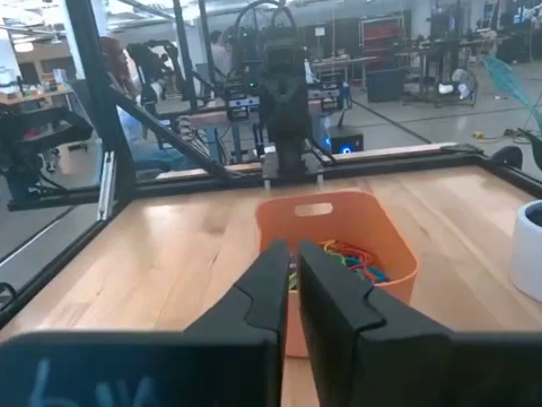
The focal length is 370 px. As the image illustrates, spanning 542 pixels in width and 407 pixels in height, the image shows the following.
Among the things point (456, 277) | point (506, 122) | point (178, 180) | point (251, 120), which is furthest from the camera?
point (506, 122)

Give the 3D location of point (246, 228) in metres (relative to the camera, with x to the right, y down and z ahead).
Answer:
(-0.039, 0.040, 0.585)

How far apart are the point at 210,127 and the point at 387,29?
2842mm

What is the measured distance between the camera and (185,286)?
0.447 m

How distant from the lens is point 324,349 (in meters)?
0.081

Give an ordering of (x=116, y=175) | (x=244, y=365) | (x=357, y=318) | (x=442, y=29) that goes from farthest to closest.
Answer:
(x=442, y=29) > (x=116, y=175) > (x=357, y=318) > (x=244, y=365)

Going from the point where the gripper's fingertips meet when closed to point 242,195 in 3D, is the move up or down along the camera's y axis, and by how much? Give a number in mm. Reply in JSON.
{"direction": "up", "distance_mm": 35}

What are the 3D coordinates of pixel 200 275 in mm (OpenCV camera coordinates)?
(-90, 91, 466)

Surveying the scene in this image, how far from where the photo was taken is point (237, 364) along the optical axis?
0.034 metres

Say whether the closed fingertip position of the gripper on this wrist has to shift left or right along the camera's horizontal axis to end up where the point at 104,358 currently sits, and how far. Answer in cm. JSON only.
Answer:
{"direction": "left", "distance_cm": 2.2}

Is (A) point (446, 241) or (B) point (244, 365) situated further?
(A) point (446, 241)

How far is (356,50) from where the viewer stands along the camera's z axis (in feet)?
12.829

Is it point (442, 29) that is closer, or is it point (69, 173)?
point (69, 173)

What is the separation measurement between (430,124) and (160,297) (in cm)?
357.1

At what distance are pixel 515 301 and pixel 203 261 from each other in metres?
0.356

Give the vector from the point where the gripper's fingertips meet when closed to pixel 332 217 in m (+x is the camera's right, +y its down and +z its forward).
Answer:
(0.069, -0.001, 0.348)

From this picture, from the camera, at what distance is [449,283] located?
15.76 inches

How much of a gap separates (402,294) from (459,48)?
444.6 cm

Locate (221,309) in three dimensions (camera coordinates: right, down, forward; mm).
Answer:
(-9, 19, 66)

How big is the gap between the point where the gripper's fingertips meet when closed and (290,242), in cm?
36.7

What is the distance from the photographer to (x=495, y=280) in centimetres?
39.5

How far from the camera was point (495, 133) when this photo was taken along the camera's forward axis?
295.7 cm

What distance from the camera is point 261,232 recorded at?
1.526ft

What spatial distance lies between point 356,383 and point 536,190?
0.652 metres

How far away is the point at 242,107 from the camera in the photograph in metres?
0.604

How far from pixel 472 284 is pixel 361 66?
3.961 metres
